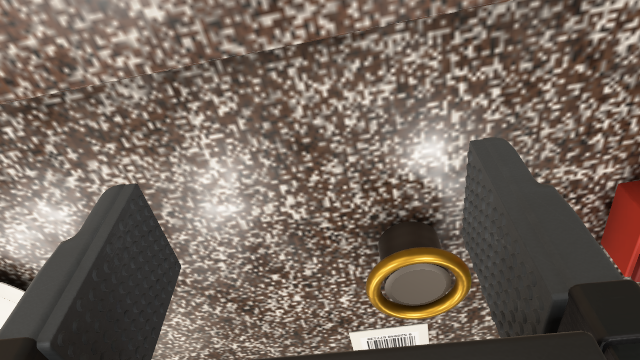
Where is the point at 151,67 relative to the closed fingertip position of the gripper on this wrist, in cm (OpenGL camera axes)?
(-12.3, 9.4, -18.5)

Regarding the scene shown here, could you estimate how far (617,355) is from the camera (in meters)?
0.065

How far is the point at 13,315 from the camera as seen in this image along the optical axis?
89mm

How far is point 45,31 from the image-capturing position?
29.9cm

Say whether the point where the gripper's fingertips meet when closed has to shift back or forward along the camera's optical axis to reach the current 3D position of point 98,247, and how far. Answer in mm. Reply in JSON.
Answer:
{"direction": "back", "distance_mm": 28}

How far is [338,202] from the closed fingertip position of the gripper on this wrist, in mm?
316

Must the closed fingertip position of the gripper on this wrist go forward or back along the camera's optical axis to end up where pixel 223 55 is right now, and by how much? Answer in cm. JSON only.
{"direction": "forward", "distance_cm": 18.0}

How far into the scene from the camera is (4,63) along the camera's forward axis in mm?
314

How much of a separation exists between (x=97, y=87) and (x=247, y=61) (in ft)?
0.439

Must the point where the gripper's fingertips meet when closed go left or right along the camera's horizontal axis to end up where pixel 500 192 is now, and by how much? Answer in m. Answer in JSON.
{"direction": "right", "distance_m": 0.045}

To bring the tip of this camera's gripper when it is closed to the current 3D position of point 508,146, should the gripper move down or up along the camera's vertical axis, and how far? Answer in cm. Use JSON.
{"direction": "up", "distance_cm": 1.8}

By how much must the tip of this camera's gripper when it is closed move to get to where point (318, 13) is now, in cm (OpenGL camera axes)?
(0.3, 12.5, -16.2)

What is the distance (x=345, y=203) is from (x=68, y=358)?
36.8cm

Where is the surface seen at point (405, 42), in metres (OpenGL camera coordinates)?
(0.069, 0.111, -0.341)

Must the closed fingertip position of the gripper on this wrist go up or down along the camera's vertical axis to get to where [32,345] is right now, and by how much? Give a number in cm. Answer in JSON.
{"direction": "down", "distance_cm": 2.3}

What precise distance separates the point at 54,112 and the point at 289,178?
22.1cm

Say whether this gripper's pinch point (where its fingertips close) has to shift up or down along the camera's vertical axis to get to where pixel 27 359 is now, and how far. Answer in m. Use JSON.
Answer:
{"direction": "down", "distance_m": 0.025}

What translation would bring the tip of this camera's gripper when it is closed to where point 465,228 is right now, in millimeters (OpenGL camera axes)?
(49, -6, -1)

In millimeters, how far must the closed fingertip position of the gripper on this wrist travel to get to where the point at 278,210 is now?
325

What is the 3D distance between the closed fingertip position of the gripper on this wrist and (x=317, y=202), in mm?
315
